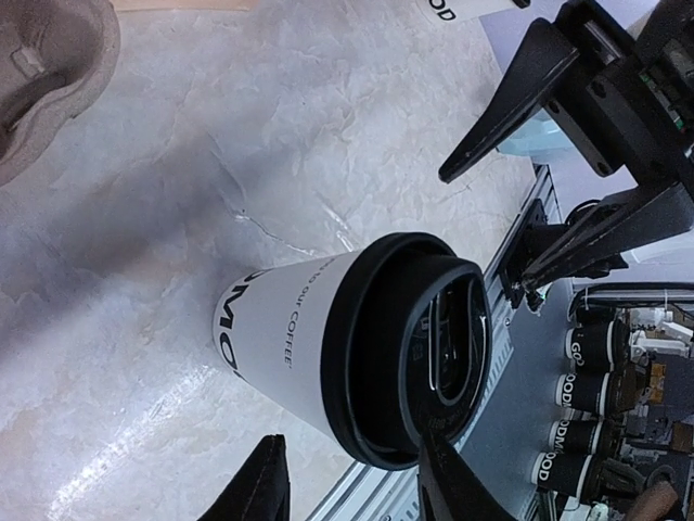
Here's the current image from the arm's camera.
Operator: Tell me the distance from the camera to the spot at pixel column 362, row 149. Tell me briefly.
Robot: Depth: 286 millimetres.
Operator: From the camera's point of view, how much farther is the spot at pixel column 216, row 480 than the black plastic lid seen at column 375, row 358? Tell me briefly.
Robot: 85 millimetres behind.
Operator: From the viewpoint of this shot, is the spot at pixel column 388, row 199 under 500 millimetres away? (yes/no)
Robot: yes
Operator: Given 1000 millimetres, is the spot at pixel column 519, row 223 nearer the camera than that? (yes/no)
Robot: yes
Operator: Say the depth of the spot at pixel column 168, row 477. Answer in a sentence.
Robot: The camera is 173 millimetres from the spot at pixel column 168, row 477.
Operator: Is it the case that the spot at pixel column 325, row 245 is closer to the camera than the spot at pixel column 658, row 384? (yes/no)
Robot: yes
